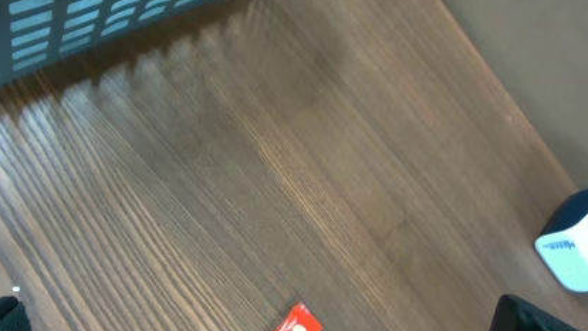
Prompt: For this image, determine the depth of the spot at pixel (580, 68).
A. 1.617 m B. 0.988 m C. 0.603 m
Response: C.

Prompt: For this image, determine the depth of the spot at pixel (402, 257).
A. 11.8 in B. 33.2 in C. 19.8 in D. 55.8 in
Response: C.

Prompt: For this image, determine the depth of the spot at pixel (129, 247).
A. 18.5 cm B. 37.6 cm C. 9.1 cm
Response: B.

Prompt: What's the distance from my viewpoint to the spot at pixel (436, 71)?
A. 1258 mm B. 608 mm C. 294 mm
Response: B.

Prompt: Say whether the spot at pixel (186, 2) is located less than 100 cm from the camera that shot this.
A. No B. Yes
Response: B.

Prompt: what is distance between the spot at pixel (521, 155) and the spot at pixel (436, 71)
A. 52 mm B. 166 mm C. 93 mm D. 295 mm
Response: B.

